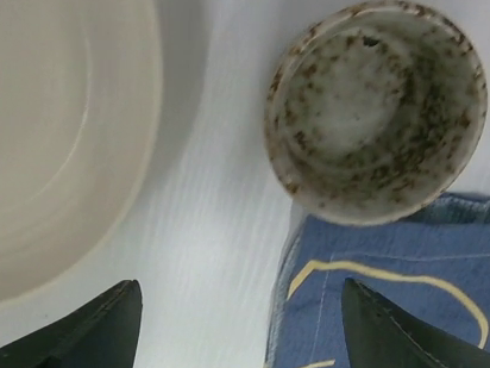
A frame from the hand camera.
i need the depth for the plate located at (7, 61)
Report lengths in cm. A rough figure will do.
The plate has a depth from the camera of 17 cm.

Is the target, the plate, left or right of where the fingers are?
With the gripper as reference, the plate sits to the left.

